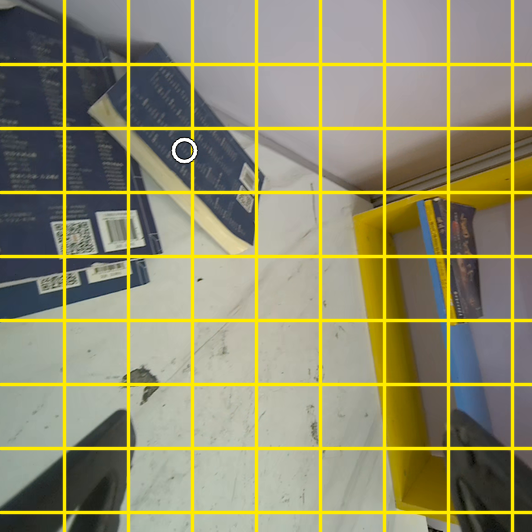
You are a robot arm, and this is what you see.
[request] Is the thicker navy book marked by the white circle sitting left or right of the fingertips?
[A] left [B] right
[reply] [A] left
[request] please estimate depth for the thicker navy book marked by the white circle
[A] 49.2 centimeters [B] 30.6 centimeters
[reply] [B] 30.6 centimeters
